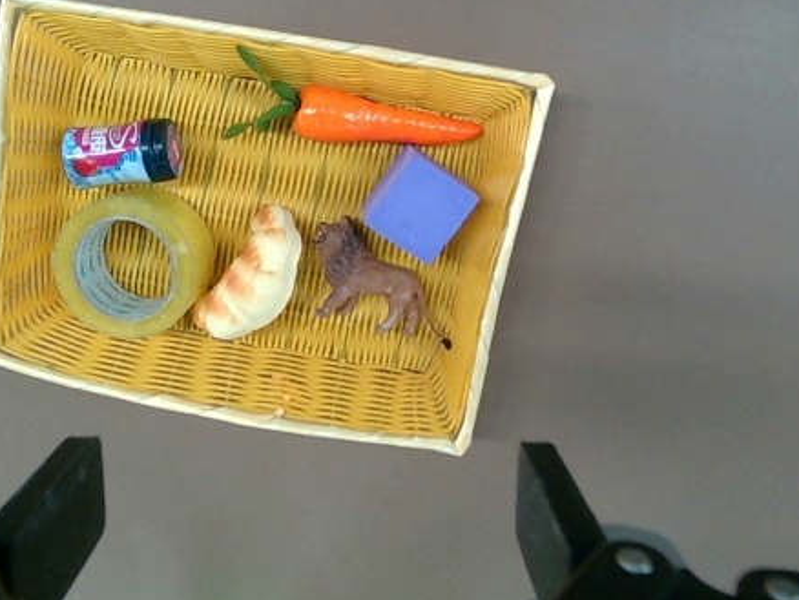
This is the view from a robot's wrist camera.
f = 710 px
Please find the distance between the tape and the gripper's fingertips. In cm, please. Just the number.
43.5
